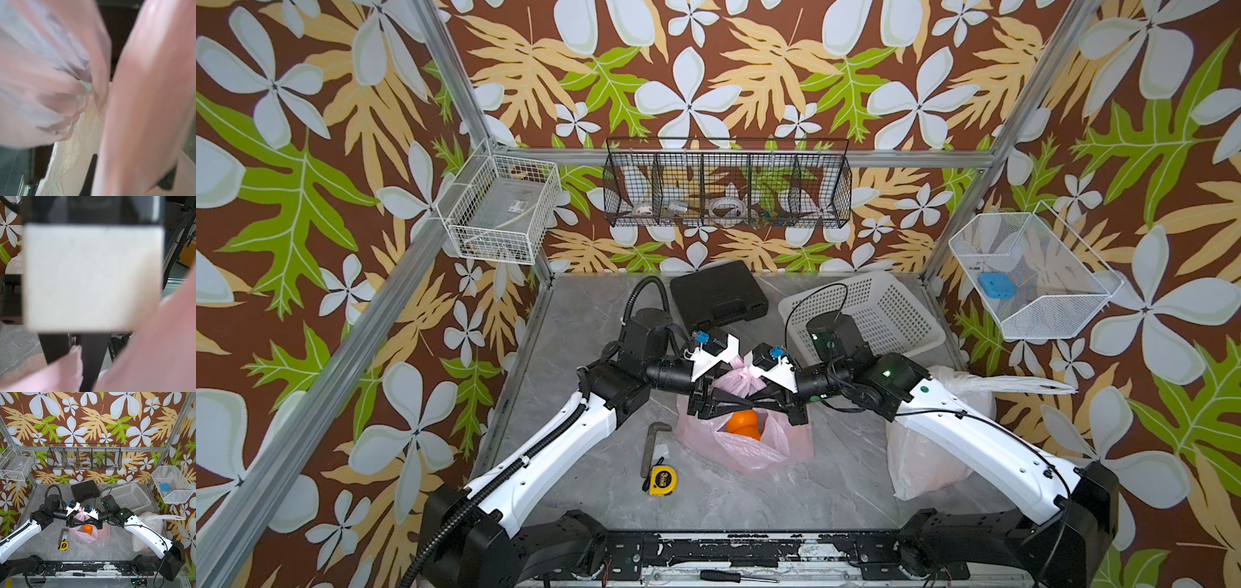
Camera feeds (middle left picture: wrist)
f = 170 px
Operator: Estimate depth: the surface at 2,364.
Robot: 378 millimeters
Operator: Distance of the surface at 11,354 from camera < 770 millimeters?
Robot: Yes
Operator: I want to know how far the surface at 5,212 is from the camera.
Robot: 570 millimeters
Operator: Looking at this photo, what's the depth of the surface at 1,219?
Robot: 577 millimeters
